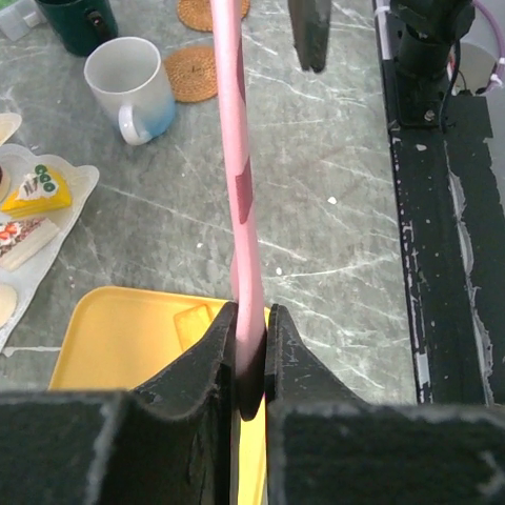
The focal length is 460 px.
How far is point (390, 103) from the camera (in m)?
0.579
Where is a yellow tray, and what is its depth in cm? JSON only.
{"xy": [136, 326], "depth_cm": 47.4}
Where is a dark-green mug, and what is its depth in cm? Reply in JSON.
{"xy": [74, 20], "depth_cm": 58.1}
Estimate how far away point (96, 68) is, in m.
0.520
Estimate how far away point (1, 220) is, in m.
0.519
